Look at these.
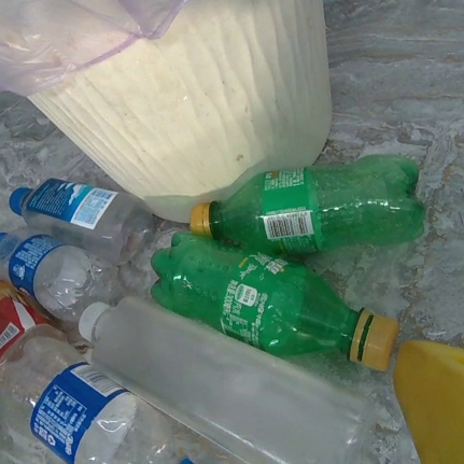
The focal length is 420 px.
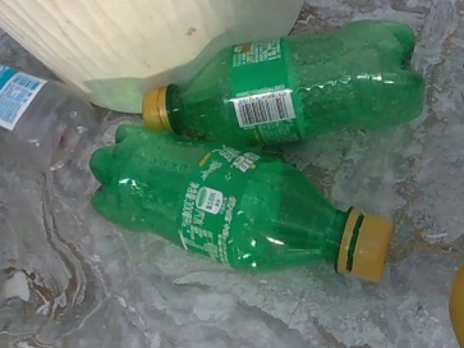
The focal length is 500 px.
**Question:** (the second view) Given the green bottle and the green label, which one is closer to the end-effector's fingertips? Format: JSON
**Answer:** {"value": "green bottle"}

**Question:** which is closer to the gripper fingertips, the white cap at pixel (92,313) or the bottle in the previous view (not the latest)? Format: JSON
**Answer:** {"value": "bottle"}

